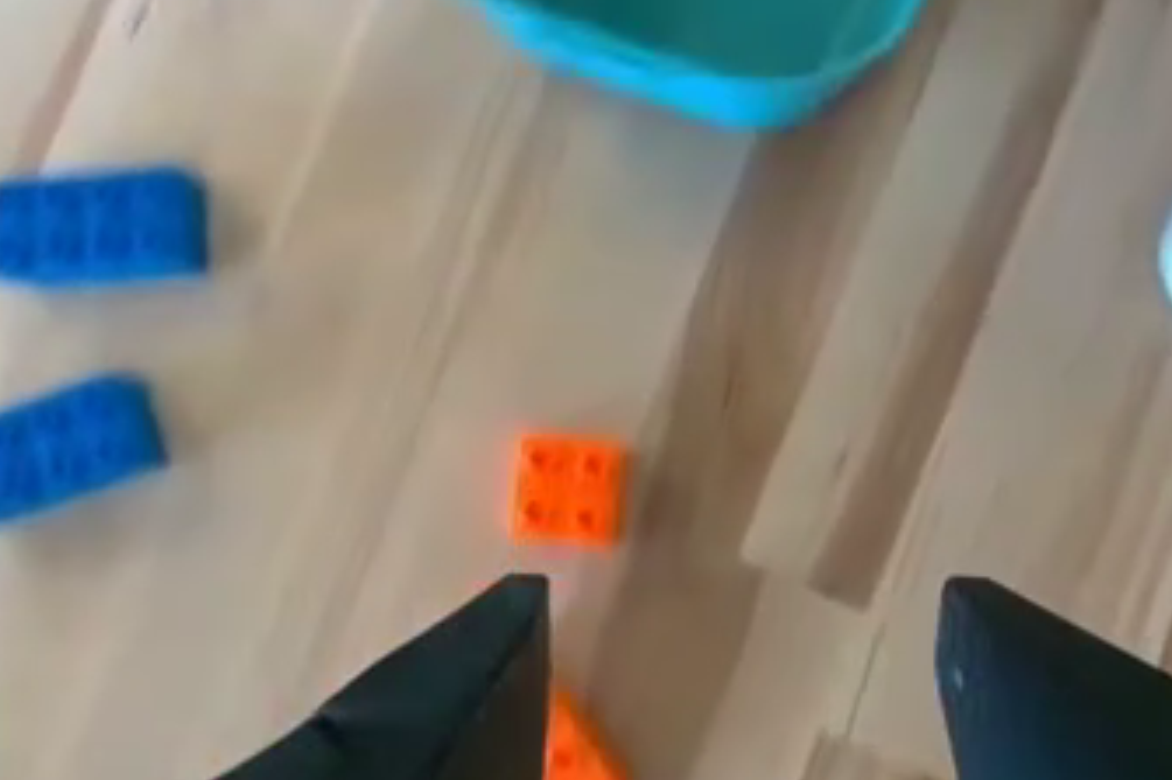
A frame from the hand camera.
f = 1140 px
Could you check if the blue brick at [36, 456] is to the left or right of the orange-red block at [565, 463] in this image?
Left
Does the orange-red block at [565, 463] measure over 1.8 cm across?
Yes
